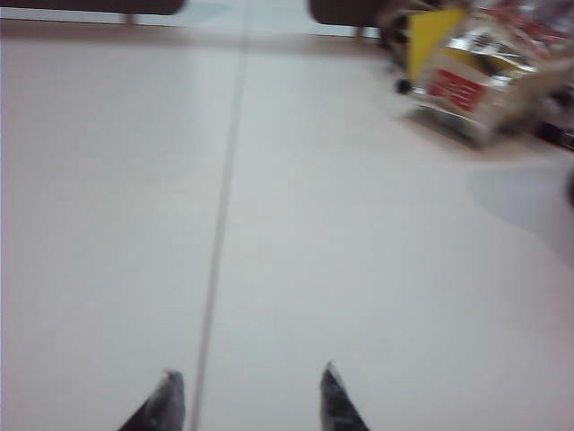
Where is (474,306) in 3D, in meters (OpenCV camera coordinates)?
(0.120, 0.060, 0.269)

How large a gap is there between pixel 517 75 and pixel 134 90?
431mm

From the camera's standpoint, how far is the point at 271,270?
28.1cm

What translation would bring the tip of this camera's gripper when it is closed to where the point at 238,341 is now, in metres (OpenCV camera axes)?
(-0.022, 0.036, 0.140)

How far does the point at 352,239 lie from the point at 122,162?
0.725ft

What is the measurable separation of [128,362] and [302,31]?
0.687 meters

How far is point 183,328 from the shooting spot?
0.788 feet

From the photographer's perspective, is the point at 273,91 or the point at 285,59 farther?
the point at 285,59

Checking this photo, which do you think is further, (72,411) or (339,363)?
(339,363)

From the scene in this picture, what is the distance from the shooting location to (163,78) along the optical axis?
536mm

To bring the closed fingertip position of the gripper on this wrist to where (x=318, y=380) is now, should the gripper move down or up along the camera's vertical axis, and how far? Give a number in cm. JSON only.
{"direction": "down", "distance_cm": 5.2}

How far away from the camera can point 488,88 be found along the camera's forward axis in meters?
0.420

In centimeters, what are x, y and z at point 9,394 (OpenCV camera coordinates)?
(-14.1, 9.0, 20.2)

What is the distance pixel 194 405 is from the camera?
205mm

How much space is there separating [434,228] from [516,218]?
0.078m

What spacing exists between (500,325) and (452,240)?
80 mm

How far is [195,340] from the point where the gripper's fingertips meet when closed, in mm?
150

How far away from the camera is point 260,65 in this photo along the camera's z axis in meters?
0.605

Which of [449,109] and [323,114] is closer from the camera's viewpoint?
[449,109]

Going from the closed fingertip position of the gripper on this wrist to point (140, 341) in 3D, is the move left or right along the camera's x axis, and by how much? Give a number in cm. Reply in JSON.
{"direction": "left", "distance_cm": 7.7}

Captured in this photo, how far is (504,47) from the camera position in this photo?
44.2 cm

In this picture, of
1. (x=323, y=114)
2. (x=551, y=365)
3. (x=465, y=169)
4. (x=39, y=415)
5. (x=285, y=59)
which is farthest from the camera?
(x=285, y=59)

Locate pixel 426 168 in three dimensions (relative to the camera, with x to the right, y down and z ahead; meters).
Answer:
(0.133, -0.046, 0.406)

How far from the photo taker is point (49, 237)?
0.292m

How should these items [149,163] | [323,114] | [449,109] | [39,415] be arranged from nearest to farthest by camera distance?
[39,415], [149,163], [449,109], [323,114]

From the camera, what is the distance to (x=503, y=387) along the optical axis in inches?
8.85

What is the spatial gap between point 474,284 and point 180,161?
0.270m
